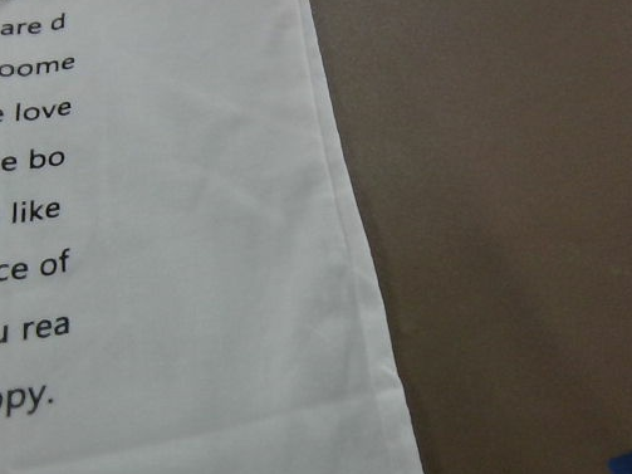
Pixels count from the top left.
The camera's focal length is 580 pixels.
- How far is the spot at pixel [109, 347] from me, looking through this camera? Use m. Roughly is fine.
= 0.19
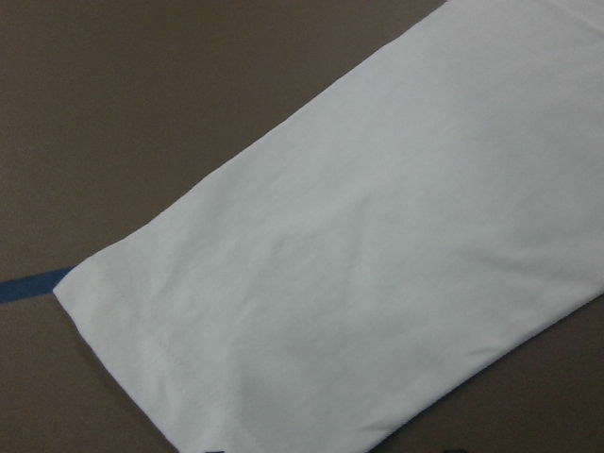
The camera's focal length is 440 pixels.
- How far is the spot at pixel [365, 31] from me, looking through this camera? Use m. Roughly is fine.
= 0.24
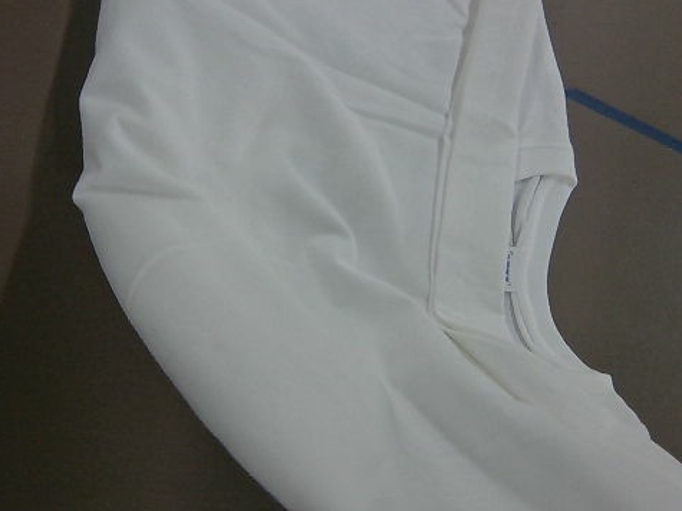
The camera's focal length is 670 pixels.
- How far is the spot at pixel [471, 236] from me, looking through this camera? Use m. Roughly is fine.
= 0.42
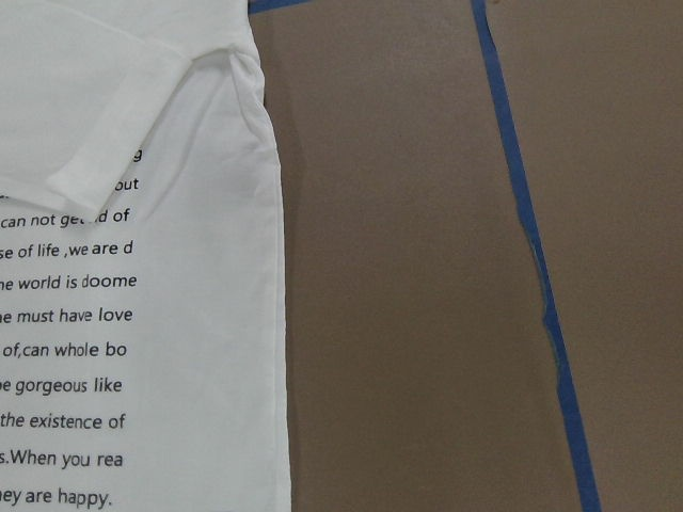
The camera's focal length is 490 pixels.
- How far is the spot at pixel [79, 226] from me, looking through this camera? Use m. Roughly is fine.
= 0.34
